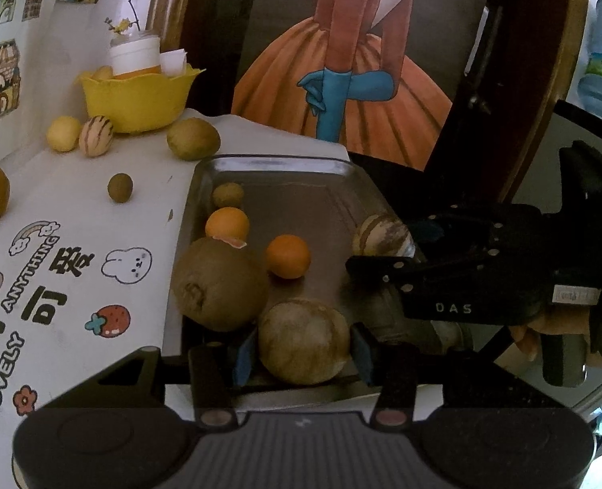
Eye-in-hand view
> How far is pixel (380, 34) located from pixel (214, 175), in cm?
approx. 63 centimetres
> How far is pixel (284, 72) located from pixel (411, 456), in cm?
approx. 80 centimetres
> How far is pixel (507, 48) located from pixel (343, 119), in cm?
approx. 58 centimetres
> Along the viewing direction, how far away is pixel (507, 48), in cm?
approx. 57 centimetres
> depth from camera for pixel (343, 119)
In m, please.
approx. 0.76 metres
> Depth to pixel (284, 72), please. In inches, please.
approx. 27 inches
